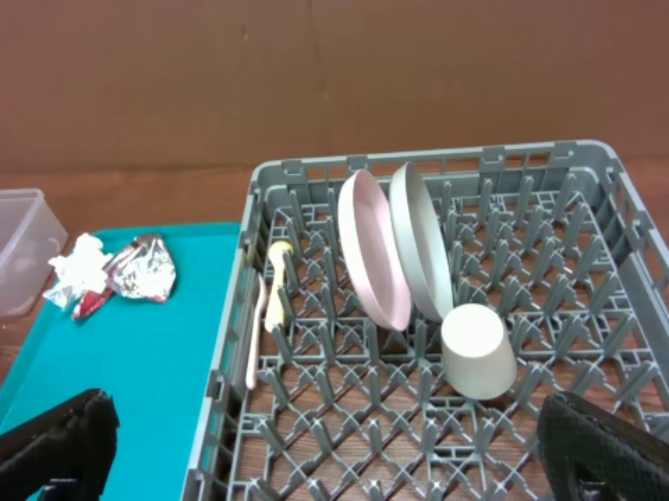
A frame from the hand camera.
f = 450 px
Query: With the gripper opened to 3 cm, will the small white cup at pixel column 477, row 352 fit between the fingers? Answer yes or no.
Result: no
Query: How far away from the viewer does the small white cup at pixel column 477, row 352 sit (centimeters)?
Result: 41.4
